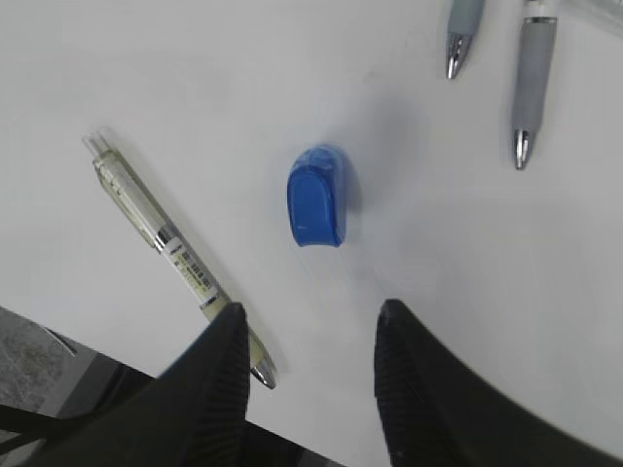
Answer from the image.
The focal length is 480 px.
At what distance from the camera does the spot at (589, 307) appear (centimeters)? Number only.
20.4
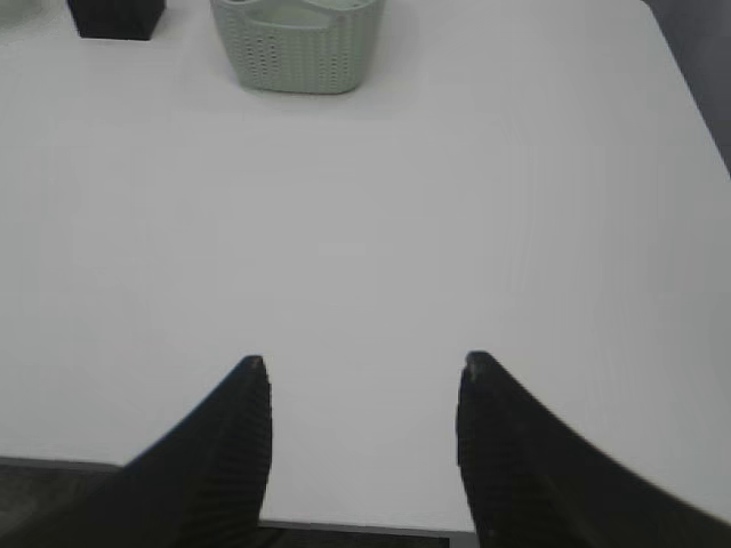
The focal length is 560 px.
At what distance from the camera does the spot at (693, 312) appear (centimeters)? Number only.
39.4
